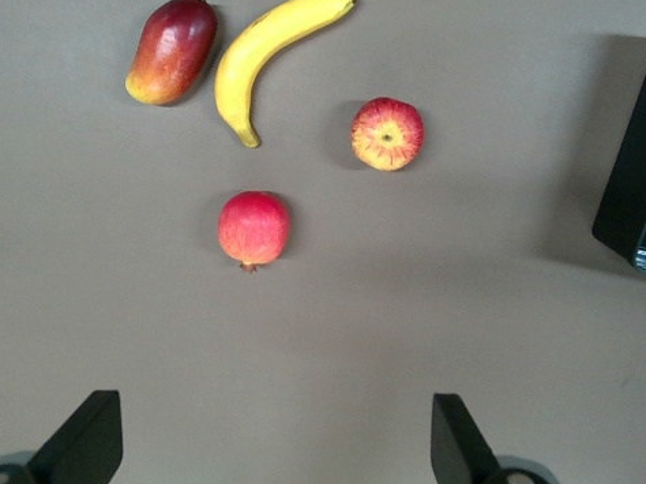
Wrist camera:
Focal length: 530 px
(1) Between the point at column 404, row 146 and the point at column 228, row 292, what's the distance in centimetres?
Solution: 26.9cm or so.
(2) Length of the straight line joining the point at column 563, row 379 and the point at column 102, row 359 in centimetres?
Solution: Close to 56.5cm.
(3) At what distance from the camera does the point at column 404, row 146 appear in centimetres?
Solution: That's 52.1cm.
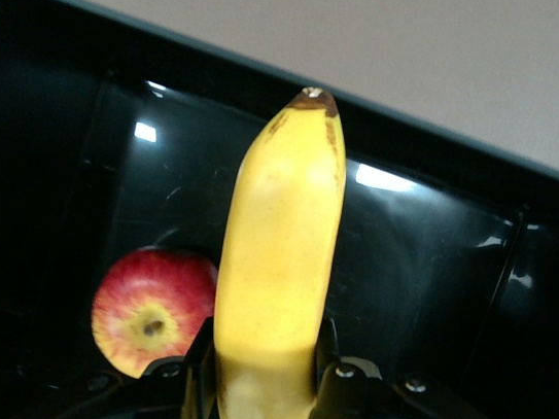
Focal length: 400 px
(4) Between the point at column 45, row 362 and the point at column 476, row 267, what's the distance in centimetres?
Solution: 29.9cm or so.
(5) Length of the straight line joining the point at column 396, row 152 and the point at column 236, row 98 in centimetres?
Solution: Close to 10.2cm.
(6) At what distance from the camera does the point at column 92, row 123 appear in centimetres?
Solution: That's 25.9cm.
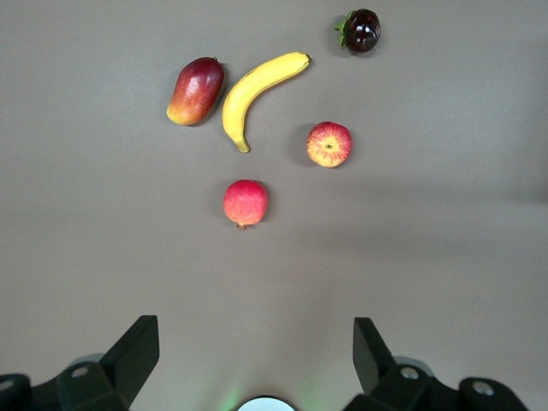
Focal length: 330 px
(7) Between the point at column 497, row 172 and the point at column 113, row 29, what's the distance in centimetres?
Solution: 71.4cm or so.
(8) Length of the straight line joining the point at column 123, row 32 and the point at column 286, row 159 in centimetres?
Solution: Close to 35.2cm.
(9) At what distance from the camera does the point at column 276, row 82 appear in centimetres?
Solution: That's 54.5cm.
